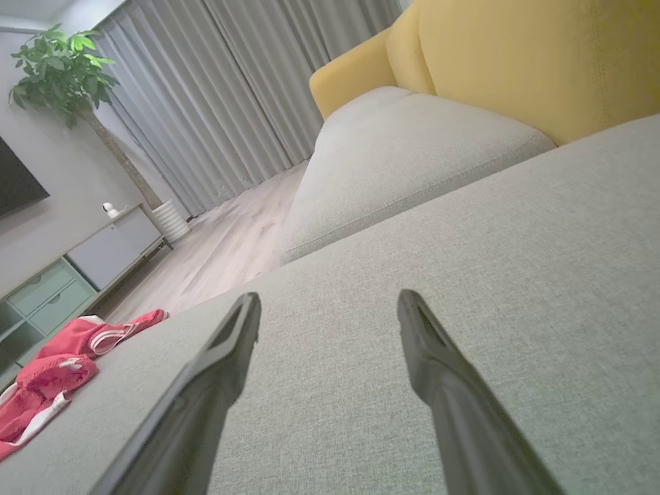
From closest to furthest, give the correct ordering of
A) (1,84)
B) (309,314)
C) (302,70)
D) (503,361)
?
(503,361)
(309,314)
(1,84)
(302,70)

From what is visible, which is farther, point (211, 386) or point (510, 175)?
point (510, 175)

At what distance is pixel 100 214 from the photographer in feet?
9.737

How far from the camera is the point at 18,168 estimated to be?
2339mm

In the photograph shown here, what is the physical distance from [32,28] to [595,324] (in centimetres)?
453.5

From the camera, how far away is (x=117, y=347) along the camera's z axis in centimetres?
57.1

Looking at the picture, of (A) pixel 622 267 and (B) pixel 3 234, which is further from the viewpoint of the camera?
(B) pixel 3 234

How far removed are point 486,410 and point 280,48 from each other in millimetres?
3959

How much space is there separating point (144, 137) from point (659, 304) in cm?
451.7

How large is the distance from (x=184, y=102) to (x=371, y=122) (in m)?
3.159

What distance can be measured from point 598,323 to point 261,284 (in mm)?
374

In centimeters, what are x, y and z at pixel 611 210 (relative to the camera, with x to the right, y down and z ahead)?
(22.1, -3.0, 26.7)

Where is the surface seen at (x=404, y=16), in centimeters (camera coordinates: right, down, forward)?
(35.0, -108.3, 166.3)

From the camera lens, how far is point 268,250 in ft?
5.944

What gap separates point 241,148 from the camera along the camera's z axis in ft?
12.748

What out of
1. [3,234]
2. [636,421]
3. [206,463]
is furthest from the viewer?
[3,234]

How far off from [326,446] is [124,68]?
14.595 feet

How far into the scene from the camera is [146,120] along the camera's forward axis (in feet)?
12.417

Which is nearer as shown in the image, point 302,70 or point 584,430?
point 584,430

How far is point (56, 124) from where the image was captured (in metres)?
2.922

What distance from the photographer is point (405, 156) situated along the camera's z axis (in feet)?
2.310

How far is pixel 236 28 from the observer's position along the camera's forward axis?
3389 mm

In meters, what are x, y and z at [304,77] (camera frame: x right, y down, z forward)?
(-0.256, -1.717, 3.551)
